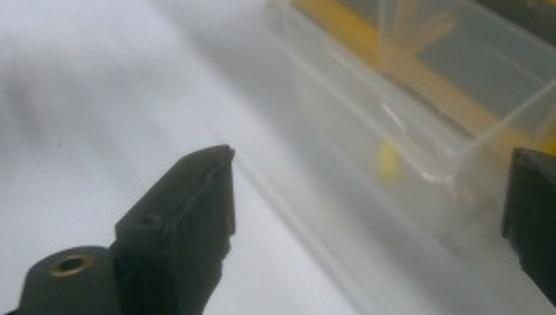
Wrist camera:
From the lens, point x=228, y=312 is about 0.217 m away.
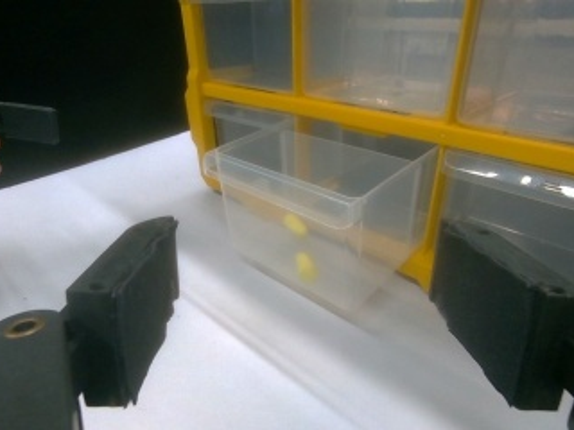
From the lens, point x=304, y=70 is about 0.300 m away.
